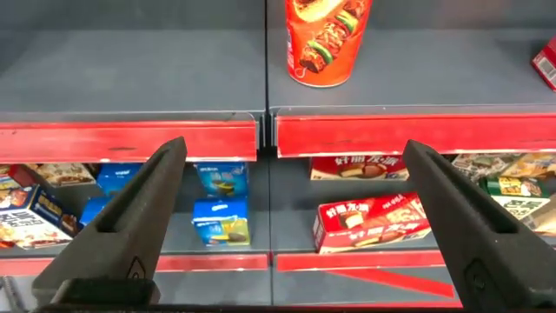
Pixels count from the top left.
<question>Compute the depth of the point at (x=339, y=216) in camera coordinates. [mm] Return JSON.</question>
<answer>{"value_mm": 530}</answer>
<question>Compute the depth of the red cup-shaped tub at (x=326, y=39) in camera coordinates. [mm] Return JSON.</question>
<answer>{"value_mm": 271}</answer>
<question>Compute the depth of the point at (x=486, y=109) in camera coordinates. [mm] Return JSON.</question>
<answer>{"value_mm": 288}</answer>
<question>Compute the depth of the point at (x=321, y=37) in camera coordinates. [mm] Return JSON.</question>
<answer>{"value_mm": 270}</answer>
<question>Compute the depth of the point at (x=407, y=90) in camera coordinates. [mm] Return JSON.</question>
<answer>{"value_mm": 297}</answer>
<question>Compute the depth of the point at (x=219, y=26) in camera coordinates. [mm] Return JSON.</question>
<answer>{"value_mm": 350}</answer>
